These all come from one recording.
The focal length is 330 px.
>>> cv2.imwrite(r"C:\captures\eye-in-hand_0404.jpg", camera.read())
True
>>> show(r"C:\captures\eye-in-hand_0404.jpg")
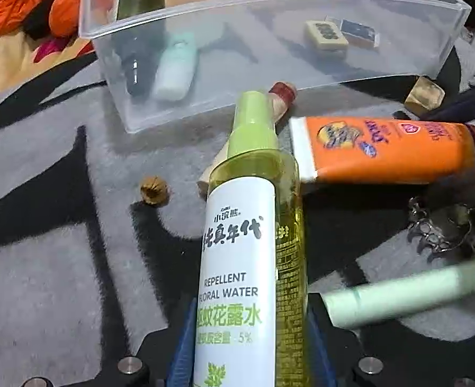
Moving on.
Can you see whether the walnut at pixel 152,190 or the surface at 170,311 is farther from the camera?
The walnut at pixel 152,190 is farther.
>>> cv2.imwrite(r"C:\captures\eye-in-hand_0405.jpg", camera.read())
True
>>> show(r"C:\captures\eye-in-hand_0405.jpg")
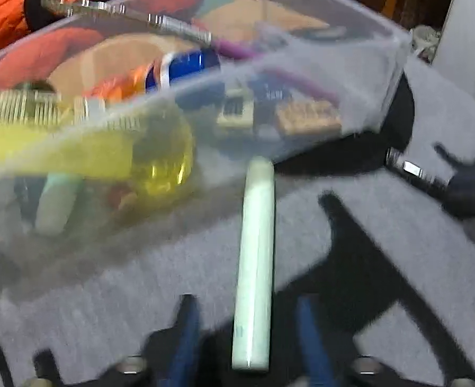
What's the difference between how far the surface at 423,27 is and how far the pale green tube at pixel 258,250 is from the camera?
It's 1163 millimetres farther away.
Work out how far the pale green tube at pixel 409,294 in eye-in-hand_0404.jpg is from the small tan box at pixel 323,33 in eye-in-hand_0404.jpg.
It's about 146 millimetres.
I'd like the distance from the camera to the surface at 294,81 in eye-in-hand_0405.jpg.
151 millimetres from the camera.
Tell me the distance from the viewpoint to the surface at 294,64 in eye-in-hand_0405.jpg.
That's 141 millimetres.
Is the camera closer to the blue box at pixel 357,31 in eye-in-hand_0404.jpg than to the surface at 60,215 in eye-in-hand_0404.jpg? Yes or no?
No.
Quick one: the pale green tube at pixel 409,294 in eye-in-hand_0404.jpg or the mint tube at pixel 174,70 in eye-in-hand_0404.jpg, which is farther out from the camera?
The mint tube sits farther back.
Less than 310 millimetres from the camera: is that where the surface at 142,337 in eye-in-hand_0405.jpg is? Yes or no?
Yes.
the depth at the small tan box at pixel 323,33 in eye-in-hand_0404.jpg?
Its depth is about 168 millimetres.
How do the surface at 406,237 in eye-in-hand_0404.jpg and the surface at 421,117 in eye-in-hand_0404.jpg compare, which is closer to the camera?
The surface at 406,237 in eye-in-hand_0404.jpg is closest.
